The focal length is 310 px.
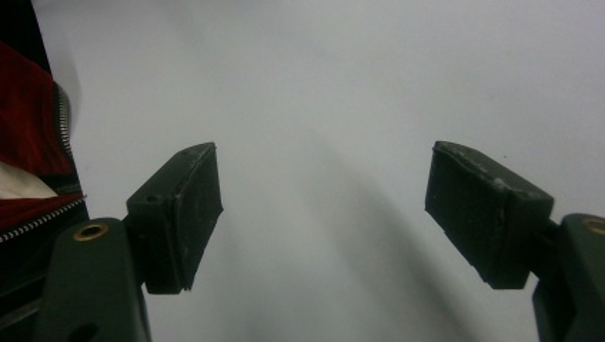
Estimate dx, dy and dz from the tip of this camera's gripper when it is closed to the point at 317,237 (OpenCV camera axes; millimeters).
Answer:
(-2, 23, 25)

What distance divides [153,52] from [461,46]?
0.673ft

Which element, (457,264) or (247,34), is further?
(247,34)

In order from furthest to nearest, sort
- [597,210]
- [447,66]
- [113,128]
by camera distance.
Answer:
1. [113,128]
2. [447,66]
3. [597,210]

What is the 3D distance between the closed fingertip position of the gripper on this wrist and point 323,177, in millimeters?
38

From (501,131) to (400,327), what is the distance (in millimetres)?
95

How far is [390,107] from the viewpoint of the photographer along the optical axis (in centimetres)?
15.8

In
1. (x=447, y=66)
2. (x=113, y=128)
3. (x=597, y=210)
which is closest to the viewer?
(x=597, y=210)

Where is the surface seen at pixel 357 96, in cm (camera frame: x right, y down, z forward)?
(3.0, -4.0, 16.5)

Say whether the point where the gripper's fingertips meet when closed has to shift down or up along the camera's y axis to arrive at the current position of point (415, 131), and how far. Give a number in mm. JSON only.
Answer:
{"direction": "up", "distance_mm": 25}

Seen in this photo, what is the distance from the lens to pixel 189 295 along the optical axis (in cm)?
14.1

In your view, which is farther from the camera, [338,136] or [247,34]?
[247,34]

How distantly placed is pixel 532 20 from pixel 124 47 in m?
0.27

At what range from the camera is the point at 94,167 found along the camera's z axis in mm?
191

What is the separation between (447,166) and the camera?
88mm

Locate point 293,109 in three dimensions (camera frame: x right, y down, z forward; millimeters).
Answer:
(-5, -34, 172)

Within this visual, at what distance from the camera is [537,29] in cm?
15.6

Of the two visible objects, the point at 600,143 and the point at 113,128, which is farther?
the point at 113,128

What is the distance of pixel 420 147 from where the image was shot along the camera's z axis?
5.68 inches

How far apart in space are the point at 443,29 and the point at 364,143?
0.271 feet

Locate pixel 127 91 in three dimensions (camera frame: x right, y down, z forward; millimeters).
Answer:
(-121, -55, 215)

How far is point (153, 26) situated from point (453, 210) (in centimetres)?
25.4

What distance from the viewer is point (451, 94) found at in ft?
0.50

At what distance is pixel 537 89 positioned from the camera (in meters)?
0.14

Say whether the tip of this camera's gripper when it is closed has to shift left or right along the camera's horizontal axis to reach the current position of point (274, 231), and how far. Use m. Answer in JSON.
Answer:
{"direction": "left", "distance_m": 0.021}

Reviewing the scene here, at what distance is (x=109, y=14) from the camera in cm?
26.4

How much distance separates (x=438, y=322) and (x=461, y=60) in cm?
12.6
